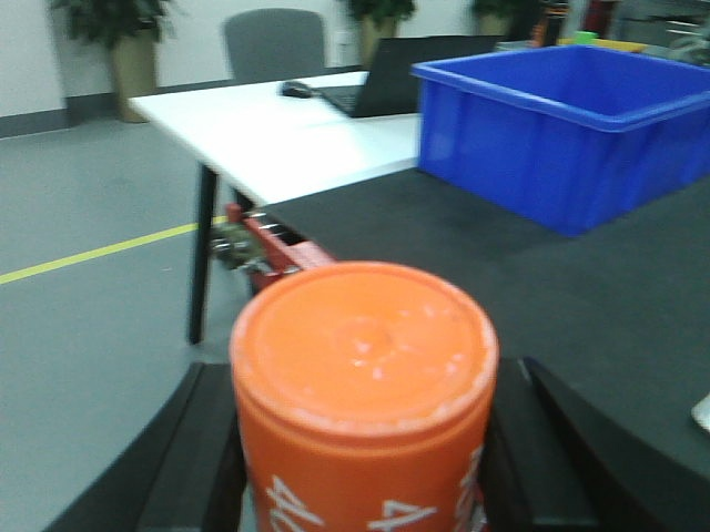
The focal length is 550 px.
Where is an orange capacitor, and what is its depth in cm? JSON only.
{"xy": [364, 389], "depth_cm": 8.6}
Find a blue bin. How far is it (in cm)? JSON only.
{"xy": [555, 123], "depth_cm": 74.0}
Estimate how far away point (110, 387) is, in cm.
185.3
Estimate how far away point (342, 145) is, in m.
1.14
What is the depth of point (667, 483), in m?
0.07
